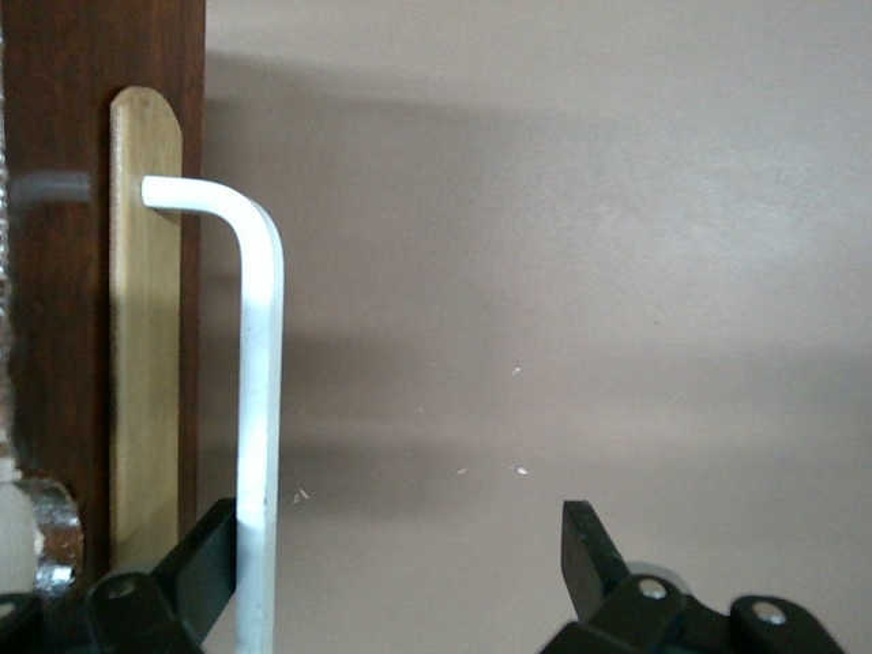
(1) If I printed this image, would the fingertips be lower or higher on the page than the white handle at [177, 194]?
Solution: lower
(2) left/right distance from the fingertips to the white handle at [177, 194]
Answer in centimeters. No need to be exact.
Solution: left 5
